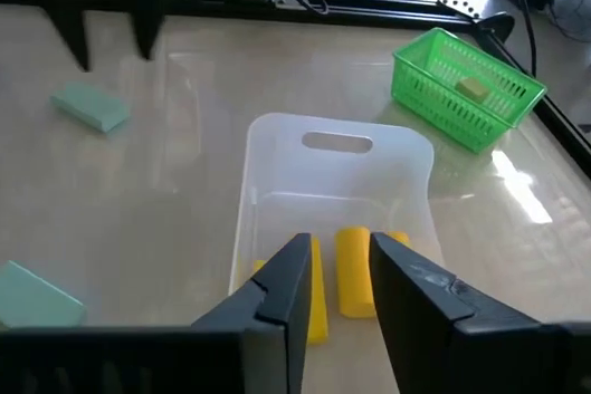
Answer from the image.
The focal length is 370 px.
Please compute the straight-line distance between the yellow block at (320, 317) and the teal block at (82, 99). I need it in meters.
Approximately 0.29 meters.
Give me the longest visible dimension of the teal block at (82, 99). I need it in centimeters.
7 centimeters end to end.
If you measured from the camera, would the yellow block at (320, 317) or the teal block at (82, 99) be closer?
The yellow block is closer.
